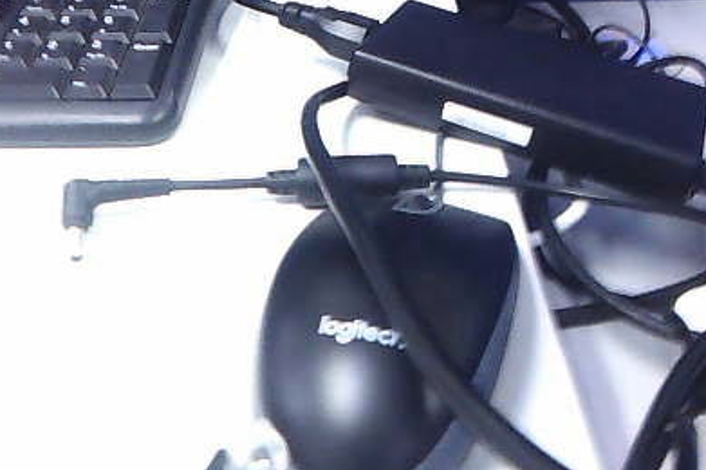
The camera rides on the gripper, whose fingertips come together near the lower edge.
Input: Which direction, left or right, aligns the end effector with the black mouse at x=385, y=338?
Output: right
Input: Tell me how much farther the gripper must advance to line up with the black mouse at x=385, y=338.
Output: 0.07 m
Input: Tell me how far into the scene the power adapter at x=529, y=94 sits, measured from the camera.
Output: 0.30 m
Input: In the left-right direction, how far is the power adapter at x=529, y=94 from the fingers?
Output: 0.08 m to the right
